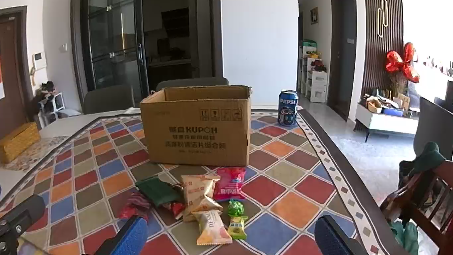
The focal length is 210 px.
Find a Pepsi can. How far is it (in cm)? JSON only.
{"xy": [288, 107], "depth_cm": 61.0}
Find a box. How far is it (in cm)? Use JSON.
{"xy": [197, 126], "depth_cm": 40.2}
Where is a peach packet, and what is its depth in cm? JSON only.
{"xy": [212, 228], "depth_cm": 27.2}
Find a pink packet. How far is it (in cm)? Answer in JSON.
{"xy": [230, 182], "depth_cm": 35.8}
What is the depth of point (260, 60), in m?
1.468
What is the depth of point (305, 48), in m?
3.530
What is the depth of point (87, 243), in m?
0.256
